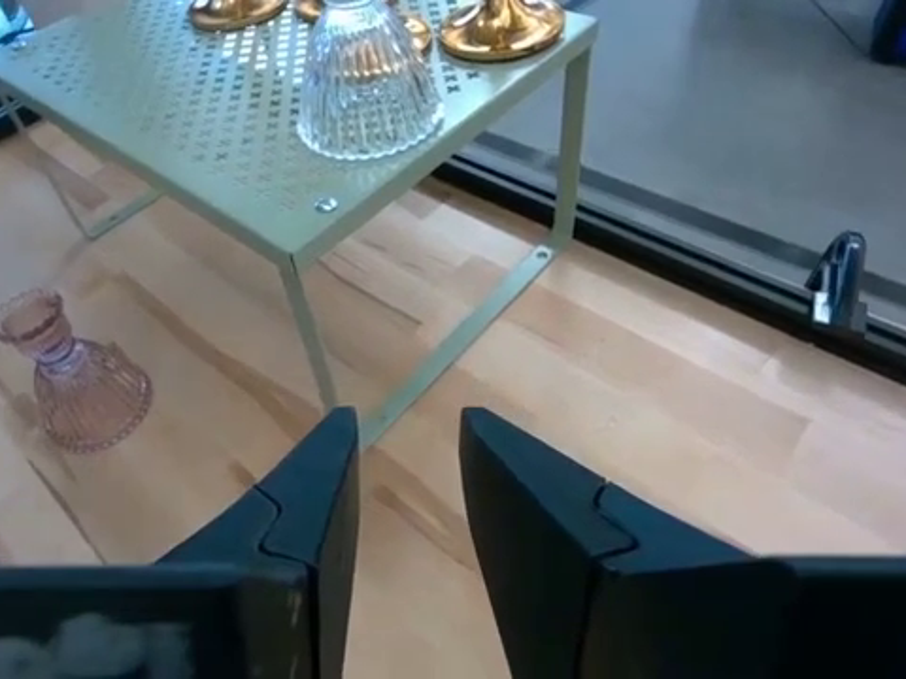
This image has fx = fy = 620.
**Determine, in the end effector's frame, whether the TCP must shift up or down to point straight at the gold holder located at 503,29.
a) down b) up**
b

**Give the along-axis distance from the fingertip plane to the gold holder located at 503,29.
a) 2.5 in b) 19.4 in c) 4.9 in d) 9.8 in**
d

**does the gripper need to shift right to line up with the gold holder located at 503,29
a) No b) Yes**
b

